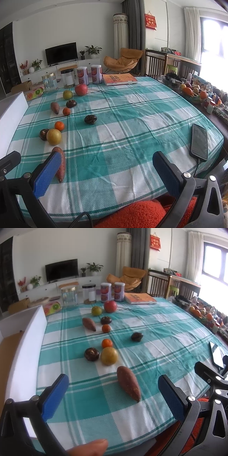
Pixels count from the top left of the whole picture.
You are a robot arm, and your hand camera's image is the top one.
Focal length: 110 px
(1) Could you figure out which of the tablecloth at (122, 126) and the point at (117, 169) is farther away?
Solution: The tablecloth at (122, 126)
(2) Could you figure out which of the point at (67, 34) and the point at (88, 82) is farther away?
Solution: The point at (67, 34)
(3) Could you figure out which of the point at (35, 105) and the point at (145, 115) is farther away?
Solution: The point at (35, 105)
(4) Determine whether the point at (113, 115) is positioned at a distance of less than 17 centimetres from the camera.
Solution: No
(5) how about the point at (159, 109), is it farther than 70 centimetres from the camera
Solution: No
(6) how far away is the tablecloth at (122, 126) from the point at (159, 109)
No need to be exact. Spell it out.
Solution: Twenty centimetres
(7) If I drew a straight line from the point at (145, 115) to the point at (113, 115), how long would it be? No need to be exact. Spell it out.
Solution: Twelve centimetres
(8) How far apart are the point at (35, 105) and the point at (88, 82) in real space, point to point? No need to be exact. Spell it out.
Solution: Thirty-six centimetres
